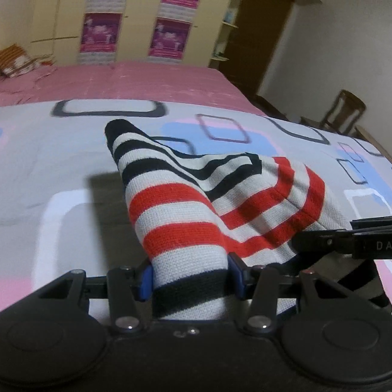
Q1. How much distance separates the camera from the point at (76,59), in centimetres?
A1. That's 184.0 centimetres.

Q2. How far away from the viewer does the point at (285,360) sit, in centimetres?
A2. I'd estimate 4.2 centimetres.

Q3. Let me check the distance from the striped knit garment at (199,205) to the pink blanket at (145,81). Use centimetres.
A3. approx 141.4 centimetres

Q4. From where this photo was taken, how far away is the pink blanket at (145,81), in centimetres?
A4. That's 130.4 centimetres.

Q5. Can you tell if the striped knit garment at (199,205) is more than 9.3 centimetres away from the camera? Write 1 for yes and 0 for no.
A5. 1

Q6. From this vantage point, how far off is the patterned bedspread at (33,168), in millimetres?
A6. About 265 millimetres.

